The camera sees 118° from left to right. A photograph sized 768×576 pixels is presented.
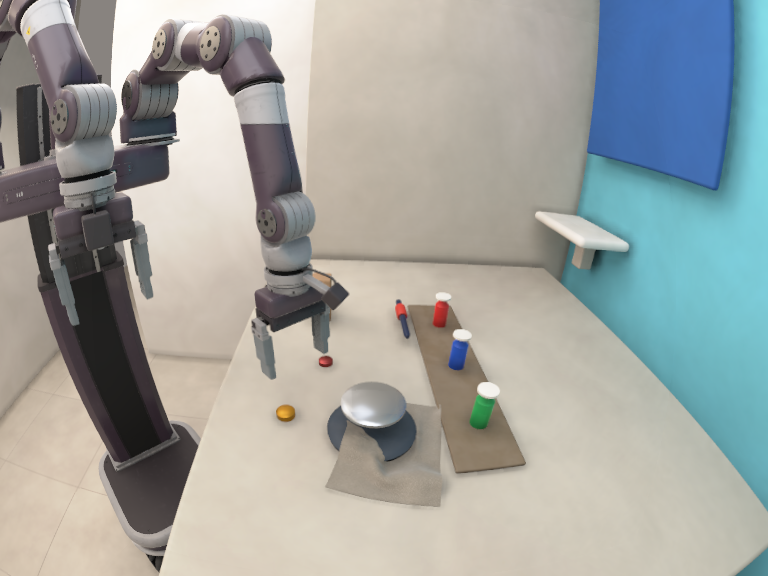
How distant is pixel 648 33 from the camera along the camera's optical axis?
723mm

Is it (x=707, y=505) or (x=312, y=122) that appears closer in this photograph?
(x=707, y=505)

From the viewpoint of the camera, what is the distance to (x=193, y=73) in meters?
1.26

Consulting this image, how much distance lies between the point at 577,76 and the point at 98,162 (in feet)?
4.91

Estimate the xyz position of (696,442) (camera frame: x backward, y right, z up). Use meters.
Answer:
(-0.565, 0.690, -0.341)

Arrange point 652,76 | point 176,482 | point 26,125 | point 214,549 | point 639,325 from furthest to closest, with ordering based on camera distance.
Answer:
point 639,325 → point 176,482 → point 652,76 → point 26,125 → point 214,549

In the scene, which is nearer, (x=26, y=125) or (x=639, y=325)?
(x=26, y=125)

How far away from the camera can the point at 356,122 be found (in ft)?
3.84

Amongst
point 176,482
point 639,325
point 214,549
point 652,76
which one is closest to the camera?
point 214,549

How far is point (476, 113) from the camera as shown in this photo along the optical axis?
3.883 ft

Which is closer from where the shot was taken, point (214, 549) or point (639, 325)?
point (214, 549)

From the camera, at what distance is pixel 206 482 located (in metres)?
0.48

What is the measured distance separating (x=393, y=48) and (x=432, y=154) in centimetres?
39.9

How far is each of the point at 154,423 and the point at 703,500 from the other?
1.45 meters

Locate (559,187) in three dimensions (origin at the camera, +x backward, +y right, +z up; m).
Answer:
(-1.324, 0.694, 0.397)

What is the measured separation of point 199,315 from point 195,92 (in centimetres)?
109.3

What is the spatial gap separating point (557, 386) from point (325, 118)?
106.5cm

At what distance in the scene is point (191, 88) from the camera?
129.0 centimetres

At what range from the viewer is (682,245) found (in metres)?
0.82

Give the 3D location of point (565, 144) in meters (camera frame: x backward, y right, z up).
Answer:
(-1.248, 0.702, 0.555)

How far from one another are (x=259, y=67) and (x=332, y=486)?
0.60 m

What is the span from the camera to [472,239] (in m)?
1.39

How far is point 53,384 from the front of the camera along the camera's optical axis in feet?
4.72
